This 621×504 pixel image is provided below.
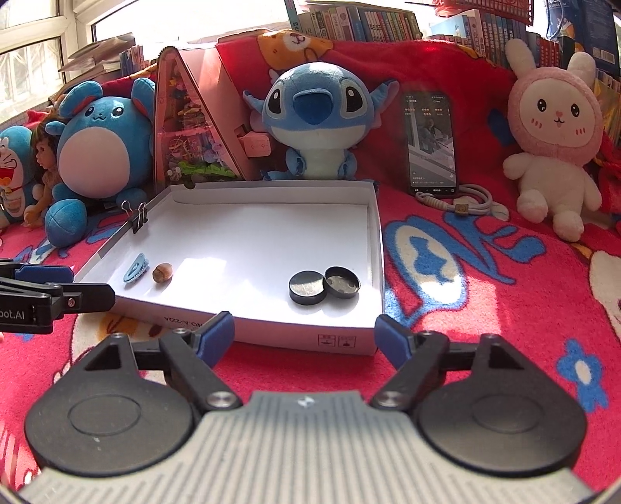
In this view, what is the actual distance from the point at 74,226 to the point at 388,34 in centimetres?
59.7

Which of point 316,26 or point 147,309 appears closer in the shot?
point 147,309

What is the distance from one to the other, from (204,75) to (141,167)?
0.179 metres

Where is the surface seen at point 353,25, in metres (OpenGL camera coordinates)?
(0.081, 0.380, -0.385)

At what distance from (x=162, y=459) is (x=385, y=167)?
1.441 feet

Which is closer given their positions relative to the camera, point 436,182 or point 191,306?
point 191,306

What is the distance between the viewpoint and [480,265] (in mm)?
261

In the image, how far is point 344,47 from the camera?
377 millimetres

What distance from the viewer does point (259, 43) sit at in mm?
381

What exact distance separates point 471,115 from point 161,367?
490mm

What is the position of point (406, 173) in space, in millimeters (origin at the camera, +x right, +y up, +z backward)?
(150, 109, -406)

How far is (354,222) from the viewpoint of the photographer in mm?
338

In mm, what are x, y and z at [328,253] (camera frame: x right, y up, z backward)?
(22, -7, -296)

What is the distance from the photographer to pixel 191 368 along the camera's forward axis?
68 mm

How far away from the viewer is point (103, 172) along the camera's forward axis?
0.367 m

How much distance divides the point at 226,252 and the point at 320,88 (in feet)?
0.705

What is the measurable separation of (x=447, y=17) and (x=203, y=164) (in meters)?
0.538

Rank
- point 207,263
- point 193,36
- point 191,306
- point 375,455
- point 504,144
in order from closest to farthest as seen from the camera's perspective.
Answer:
1. point 375,455
2. point 191,306
3. point 207,263
4. point 504,144
5. point 193,36

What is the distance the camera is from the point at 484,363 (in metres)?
0.067

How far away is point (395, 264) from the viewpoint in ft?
0.905

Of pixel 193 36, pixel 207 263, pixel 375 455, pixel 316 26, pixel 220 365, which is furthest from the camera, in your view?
pixel 193 36

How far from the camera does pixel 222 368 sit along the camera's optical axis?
19.8cm
